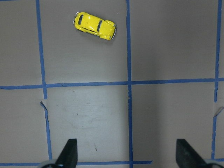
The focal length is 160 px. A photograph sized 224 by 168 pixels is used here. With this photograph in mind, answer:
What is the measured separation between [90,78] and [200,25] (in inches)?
13.10

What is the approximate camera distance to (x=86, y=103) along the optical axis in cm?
46.8

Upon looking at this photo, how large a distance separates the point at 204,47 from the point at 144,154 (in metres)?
0.352

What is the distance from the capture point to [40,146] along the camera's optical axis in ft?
1.597

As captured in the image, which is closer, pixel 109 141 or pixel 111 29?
pixel 111 29

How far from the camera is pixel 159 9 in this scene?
1.421 ft

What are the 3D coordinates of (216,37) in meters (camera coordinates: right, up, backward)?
(0.280, 0.125, -0.439)

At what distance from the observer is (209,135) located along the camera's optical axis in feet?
1.551

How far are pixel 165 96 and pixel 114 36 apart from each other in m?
0.221

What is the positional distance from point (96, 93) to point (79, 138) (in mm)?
146

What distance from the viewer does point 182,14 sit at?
0.434 m

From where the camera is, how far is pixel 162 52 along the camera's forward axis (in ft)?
1.466

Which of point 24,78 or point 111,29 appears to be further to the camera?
point 24,78

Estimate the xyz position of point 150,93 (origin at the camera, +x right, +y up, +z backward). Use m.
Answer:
(0.106, -0.028, -0.461)

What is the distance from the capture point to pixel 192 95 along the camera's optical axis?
0.460m

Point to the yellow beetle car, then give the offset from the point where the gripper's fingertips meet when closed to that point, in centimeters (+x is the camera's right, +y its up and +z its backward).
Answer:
(94, 26), offset (-5.9, 20.5, -25.4)

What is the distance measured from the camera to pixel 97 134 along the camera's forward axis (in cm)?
47.9
